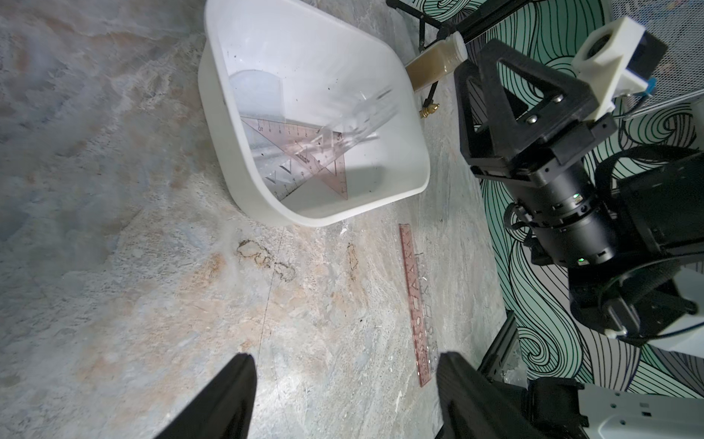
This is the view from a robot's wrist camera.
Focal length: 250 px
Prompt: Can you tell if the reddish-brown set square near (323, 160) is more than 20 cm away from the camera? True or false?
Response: True

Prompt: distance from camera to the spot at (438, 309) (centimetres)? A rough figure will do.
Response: 41

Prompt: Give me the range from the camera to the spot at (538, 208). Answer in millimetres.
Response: 235

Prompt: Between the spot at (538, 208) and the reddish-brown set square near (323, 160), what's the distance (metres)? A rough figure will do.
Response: 0.21

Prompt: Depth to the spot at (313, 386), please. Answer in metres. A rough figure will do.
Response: 0.22

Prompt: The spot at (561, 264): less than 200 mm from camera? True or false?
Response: False

